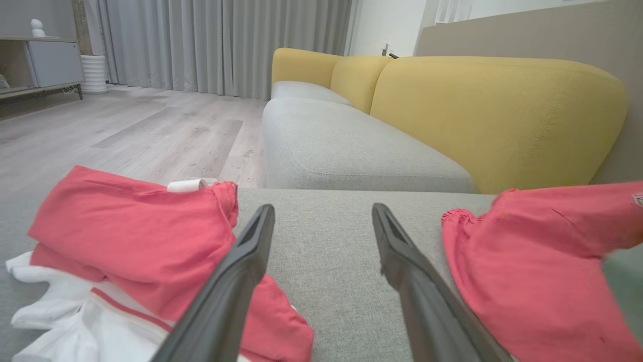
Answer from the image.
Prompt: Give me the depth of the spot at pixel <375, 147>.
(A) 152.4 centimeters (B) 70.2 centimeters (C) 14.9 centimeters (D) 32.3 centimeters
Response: B

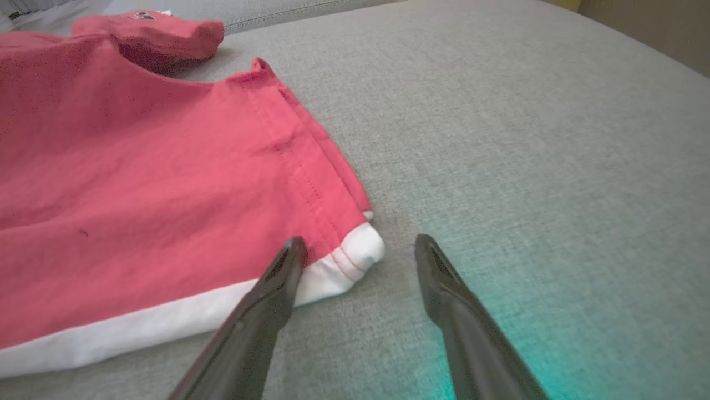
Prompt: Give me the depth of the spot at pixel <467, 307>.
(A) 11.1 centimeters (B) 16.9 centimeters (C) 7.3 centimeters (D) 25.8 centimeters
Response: C

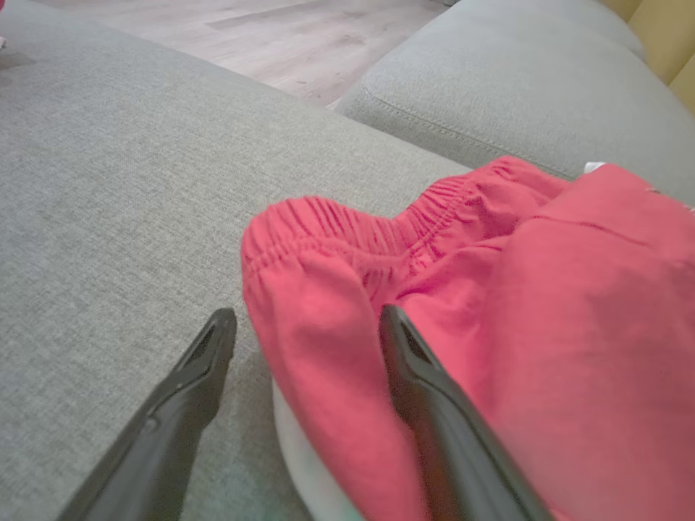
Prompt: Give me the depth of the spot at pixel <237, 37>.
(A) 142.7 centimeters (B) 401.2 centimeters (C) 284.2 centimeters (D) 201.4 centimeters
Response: A

